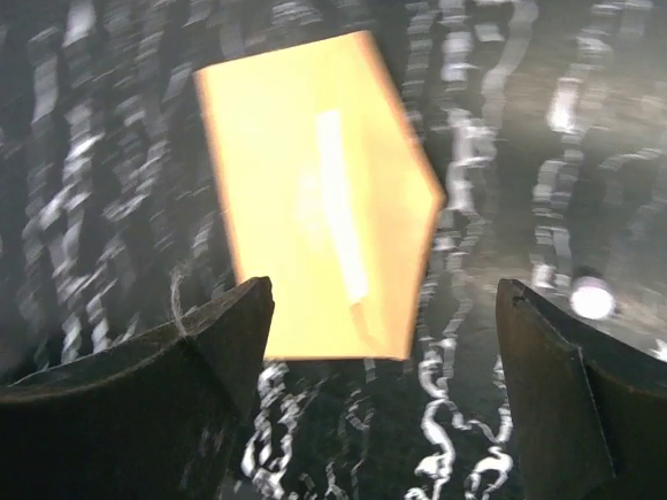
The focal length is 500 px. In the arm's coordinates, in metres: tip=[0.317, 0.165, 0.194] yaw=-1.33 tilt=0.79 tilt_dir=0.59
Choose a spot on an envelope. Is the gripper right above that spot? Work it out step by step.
Envelope: pixel (329, 189)
Spot straight below the gripper: (482, 217)
Offset right in the image ~ -0.104 m
Offset up in the image ~ 0.017 m
Image right, in the arm's axes = (cos(yaw), sin(yaw)) = (cos(-1.33), sin(-1.33)) = (0.238, -0.971)
Image up, in the arm's axes = (-sin(yaw), cos(yaw)) = (0.971, 0.238)
Move = offset right * image right + offset up * image up = -0.104 * (0.238, -0.971) + 0.017 * (0.971, 0.238) = (-0.008, 0.105) m
New position = tip + move = (0.317, 0.165) + (-0.008, 0.105) = (0.309, 0.270) m
Distance to move = sqrt((-0.008)**2 + 0.105**2) = 0.105 m
Lined up (within 0.02 m)? 0.105 >= 0.02, so no
